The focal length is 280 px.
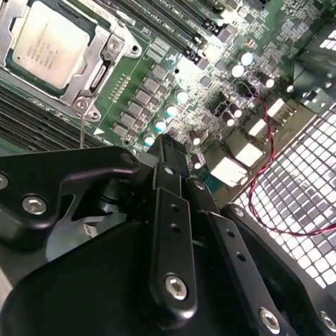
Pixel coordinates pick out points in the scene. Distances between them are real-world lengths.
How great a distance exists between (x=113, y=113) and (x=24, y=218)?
0.492 feet

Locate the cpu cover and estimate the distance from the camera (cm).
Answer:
[106,70], 18.6 cm

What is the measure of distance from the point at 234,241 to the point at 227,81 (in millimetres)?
141

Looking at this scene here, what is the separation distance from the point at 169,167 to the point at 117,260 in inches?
2.40

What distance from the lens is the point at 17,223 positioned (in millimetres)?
64

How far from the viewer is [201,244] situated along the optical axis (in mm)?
95

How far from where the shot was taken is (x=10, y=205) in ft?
0.22

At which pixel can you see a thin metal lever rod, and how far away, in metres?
(82, 129), 0.206 metres

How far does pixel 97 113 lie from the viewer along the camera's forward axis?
0.665 feet

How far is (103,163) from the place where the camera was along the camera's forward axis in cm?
10.2

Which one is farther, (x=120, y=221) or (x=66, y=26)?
(x=66, y=26)

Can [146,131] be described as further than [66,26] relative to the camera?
Yes

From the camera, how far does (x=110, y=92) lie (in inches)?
7.75

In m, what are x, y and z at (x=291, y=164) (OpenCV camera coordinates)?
(0.078, -0.003, 0.182)

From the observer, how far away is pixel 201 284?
7.9 centimetres

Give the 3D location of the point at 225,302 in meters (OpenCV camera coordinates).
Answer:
(0.015, 0.036, 0.075)

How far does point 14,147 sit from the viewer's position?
0.21m

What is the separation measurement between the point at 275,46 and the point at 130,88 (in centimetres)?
10.3

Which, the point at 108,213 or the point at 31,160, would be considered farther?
the point at 108,213
